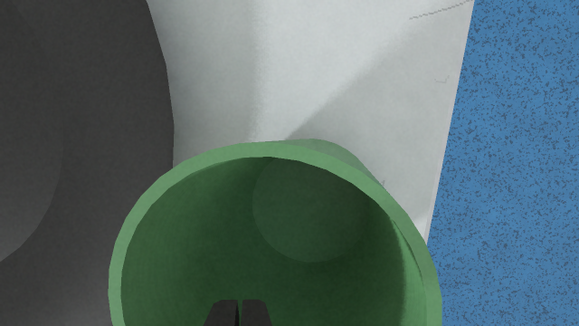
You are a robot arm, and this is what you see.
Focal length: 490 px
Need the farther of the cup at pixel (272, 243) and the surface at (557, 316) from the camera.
the surface at (557, 316)
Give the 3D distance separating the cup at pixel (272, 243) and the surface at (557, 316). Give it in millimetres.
about 1068 millimetres
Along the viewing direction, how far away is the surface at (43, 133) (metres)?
about 0.199 metres
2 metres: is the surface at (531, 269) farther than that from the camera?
no
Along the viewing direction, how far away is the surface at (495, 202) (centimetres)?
about 102.0 centimetres
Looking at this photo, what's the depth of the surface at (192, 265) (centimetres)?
about 14.3 centimetres
